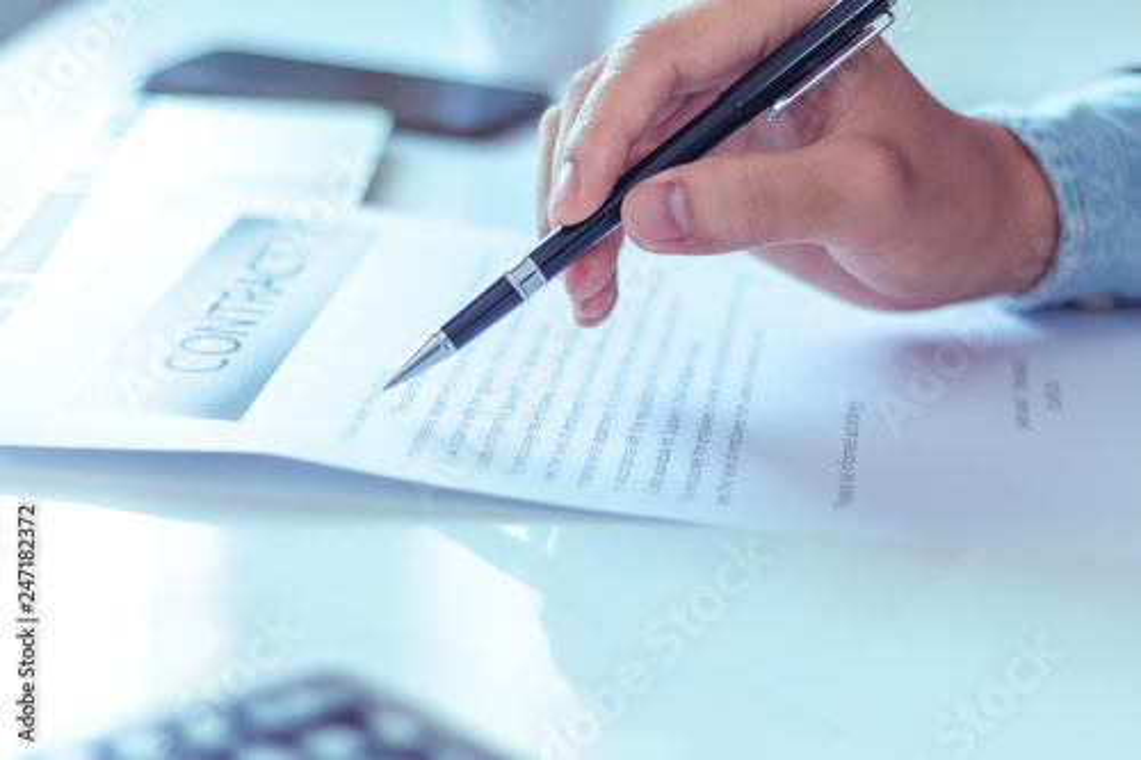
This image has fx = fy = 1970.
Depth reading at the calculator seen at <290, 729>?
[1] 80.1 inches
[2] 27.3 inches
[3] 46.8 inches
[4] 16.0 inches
4

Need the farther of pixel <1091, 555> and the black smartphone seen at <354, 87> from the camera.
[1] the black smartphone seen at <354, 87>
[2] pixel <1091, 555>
1

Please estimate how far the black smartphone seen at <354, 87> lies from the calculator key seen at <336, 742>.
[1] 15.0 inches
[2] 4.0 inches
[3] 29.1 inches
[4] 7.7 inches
1

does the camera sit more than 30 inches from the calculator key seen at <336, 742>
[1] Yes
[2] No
2

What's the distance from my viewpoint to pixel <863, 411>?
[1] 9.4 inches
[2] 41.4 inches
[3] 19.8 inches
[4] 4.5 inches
3

